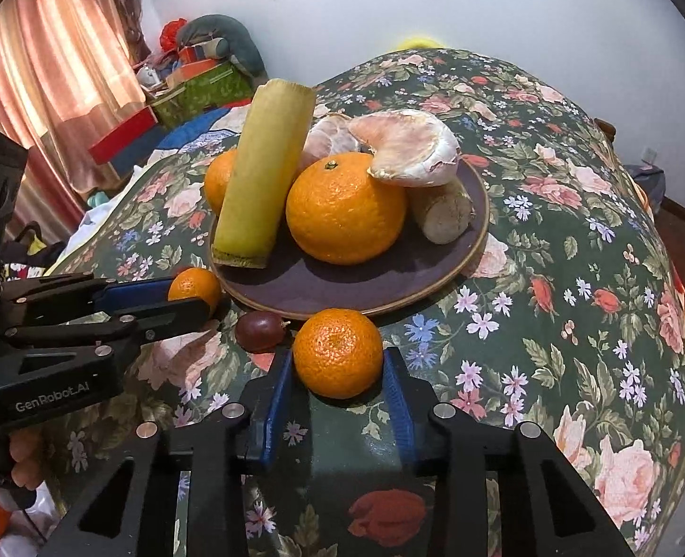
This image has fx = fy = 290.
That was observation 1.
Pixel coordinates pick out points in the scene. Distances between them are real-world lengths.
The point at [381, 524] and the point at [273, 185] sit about 16.4 cm from each other.
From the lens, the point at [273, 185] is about 14.6 cm away.
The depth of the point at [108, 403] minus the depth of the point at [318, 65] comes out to -113.5 cm.
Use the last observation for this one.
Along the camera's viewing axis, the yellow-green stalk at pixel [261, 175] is 14.2 cm out.
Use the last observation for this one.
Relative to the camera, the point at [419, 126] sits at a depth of 13.8 cm.
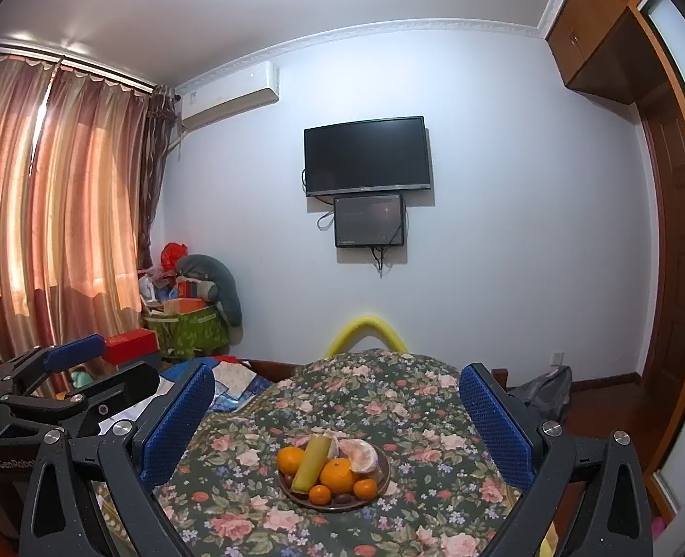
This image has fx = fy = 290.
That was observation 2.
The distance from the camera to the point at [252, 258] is 191.6 cm.
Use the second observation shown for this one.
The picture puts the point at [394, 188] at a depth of 156.0 cm.
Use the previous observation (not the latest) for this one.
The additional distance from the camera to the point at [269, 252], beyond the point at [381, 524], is 8.2 cm.
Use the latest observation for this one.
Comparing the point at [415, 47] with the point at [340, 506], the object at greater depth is the point at [415, 47].
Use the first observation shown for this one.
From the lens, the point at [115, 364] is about 7.7 cm away.
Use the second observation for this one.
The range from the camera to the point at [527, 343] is 152.3 cm.
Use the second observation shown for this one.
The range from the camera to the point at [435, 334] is 166.9 cm.
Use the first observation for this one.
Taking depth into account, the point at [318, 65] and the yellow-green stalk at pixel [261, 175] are 155.6 cm apart.
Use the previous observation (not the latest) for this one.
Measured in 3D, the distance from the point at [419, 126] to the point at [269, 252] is 10.9 cm.
